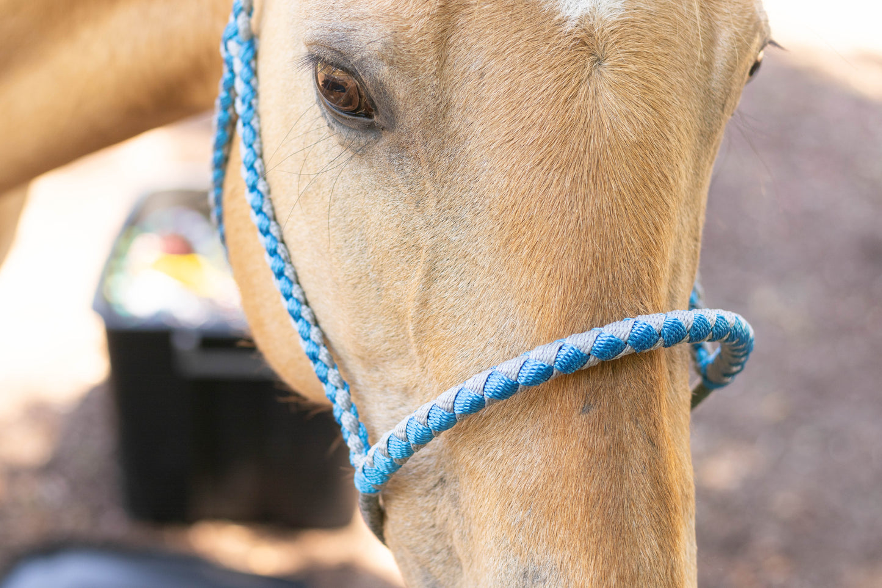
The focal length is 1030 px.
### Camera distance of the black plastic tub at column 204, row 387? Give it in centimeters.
148.5 cm

